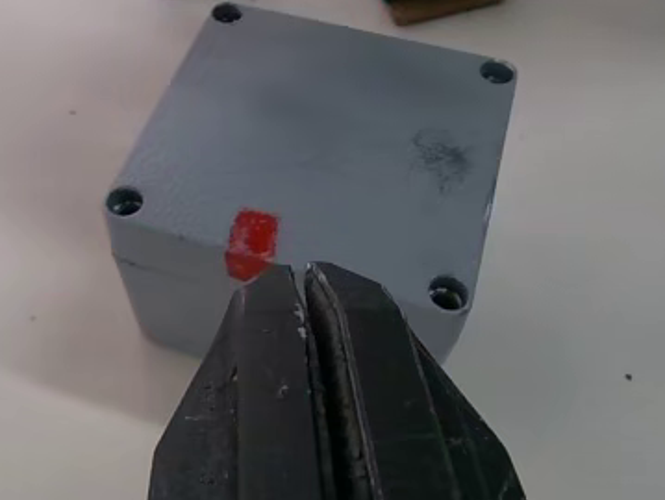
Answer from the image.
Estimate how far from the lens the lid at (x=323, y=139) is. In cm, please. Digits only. 16.3
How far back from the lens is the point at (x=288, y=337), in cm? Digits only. 7.5
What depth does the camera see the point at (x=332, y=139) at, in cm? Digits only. 16.4
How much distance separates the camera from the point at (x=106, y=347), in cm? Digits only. 19.1
